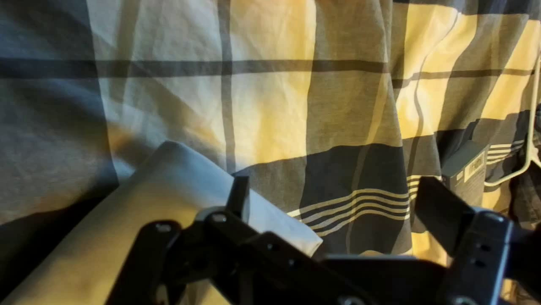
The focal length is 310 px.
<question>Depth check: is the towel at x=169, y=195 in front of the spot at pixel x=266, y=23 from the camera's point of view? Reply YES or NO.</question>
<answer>YES</answer>
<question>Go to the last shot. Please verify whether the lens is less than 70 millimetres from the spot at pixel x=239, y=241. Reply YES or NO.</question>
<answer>NO</answer>
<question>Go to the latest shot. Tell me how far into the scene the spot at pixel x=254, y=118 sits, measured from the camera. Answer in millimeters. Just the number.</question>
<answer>240</answer>
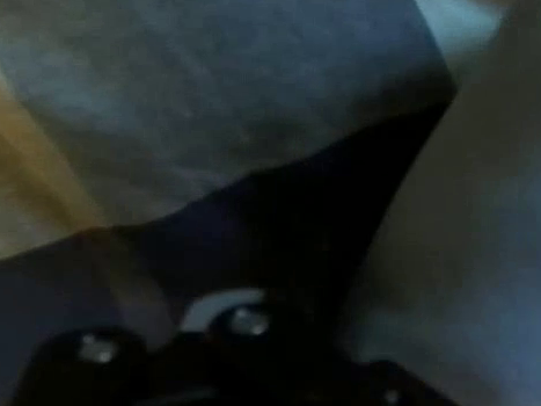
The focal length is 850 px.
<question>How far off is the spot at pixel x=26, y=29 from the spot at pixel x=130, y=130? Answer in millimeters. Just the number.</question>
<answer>26</answer>
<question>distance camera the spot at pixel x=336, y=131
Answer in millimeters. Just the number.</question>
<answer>164</answer>
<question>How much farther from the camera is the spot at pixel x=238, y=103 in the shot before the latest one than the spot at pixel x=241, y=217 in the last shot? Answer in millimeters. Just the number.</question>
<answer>56</answer>
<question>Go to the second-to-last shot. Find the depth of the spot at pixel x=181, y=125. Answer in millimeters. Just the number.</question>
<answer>207</answer>
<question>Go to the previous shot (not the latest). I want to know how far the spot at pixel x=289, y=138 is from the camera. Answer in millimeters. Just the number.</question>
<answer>268</answer>
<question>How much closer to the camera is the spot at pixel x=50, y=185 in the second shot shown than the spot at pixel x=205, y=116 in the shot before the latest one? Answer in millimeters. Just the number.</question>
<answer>42</answer>
